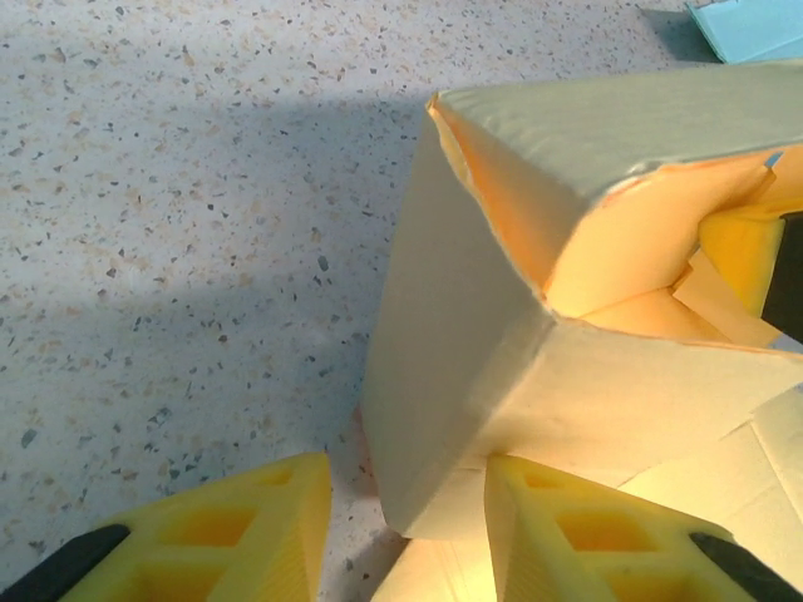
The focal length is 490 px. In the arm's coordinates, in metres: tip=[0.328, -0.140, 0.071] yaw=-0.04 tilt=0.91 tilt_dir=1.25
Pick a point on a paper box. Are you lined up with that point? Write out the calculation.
Paper box: pixel (502, 314)
Where the gripper would land if lowered straight down: (343, 486)
Gap right in the image ≈ 0.003 m
Gap up in the image ≈ 0.021 m
Image right, in the arm's axes = (cos(yaw), sin(yaw)) = (cos(-0.04), sin(-0.04)) = (0.999, -0.040)
Image up, in the arm's axes = (-sin(yaw), cos(yaw)) = (0.040, 0.999)
Move = gap right × image right + gap up × image up = 0.003 × (0.999, -0.040) + 0.021 × (0.040, 0.999) = (0.004, 0.021) m
Goal = tip + move = (0.328, -0.140) + (0.004, 0.021) = (0.332, -0.119) m
Distance to move = √(0.004² + 0.021²) = 0.021 m
Lined up (within 0.02 m)? 0.021 ≥ 0.02, so no
